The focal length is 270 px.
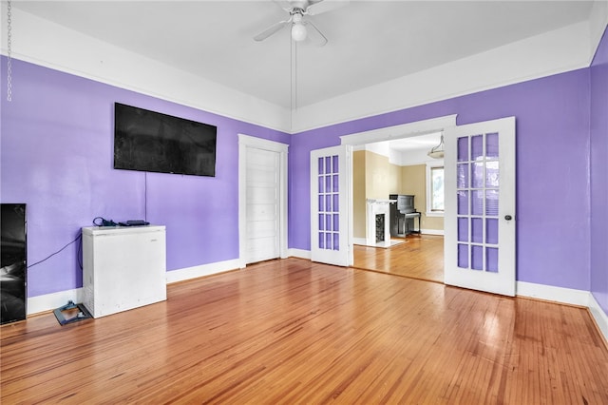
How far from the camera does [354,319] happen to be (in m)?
2.55

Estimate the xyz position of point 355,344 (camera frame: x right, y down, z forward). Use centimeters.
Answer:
(40, 110, 211)

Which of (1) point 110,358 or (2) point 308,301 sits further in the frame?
(2) point 308,301

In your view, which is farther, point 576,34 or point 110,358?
point 576,34

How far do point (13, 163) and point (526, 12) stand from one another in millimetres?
5257

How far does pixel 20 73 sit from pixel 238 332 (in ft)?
10.8

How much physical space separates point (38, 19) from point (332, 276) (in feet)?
14.9

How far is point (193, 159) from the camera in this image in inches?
156

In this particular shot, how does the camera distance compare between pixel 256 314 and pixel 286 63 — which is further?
pixel 286 63

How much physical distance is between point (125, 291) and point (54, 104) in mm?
2104

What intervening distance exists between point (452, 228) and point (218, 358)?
3.16 m

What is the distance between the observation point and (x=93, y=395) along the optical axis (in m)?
1.56

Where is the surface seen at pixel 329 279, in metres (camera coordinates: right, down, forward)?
(0.37, 1.12, 3.97)

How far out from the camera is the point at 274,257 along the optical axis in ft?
17.7

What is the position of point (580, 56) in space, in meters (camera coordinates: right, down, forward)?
(2.92, -1.54, 2.86)

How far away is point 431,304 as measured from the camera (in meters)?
2.93

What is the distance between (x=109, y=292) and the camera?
271cm

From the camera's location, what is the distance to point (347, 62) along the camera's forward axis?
3.70 metres

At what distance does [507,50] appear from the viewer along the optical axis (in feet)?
10.7

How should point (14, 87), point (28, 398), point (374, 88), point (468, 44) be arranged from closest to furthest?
1. point (28, 398)
2. point (14, 87)
3. point (468, 44)
4. point (374, 88)

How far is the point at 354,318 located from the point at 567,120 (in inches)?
122

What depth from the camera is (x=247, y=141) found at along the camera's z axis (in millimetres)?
4742

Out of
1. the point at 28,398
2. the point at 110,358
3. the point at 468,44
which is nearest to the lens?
the point at 28,398
